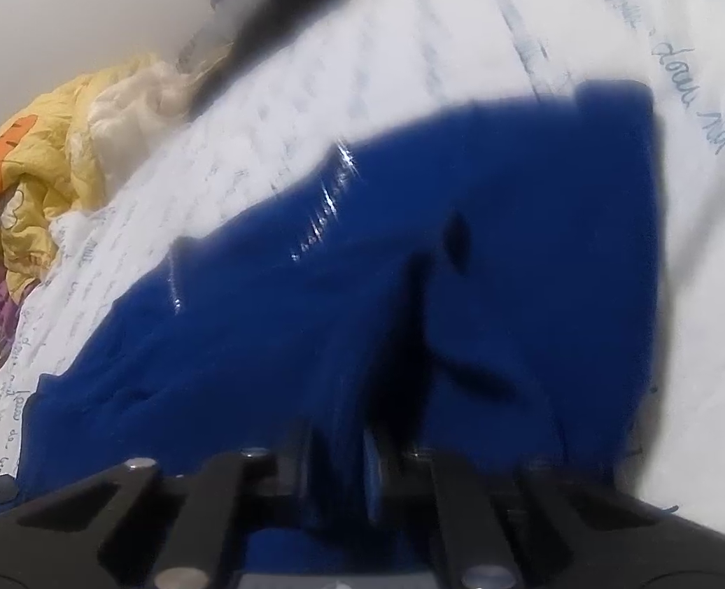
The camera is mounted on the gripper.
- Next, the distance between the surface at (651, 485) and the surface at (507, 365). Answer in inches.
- ~2.1 in.
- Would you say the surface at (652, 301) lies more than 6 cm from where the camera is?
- Yes.
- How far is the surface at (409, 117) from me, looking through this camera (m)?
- ~0.312 m.
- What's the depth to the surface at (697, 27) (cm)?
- ~19.0 cm.
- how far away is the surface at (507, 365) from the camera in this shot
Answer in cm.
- ~14.0 cm.
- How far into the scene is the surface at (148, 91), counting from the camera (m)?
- ~0.797 m.
